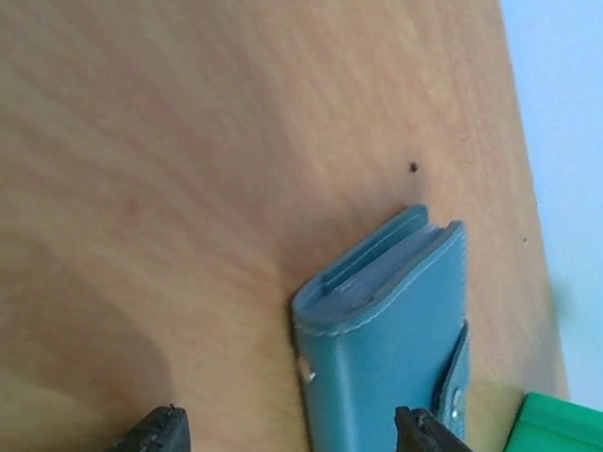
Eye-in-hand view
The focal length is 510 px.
Of the spot at (172,413) and the spot at (560,233), the camera is closer to the spot at (172,413).
Of the spot at (62,3) and the spot at (595,208), the camera is closer to the spot at (62,3).
Of the spot at (116,118) and the spot at (372,49), the camera is closer to the spot at (116,118).
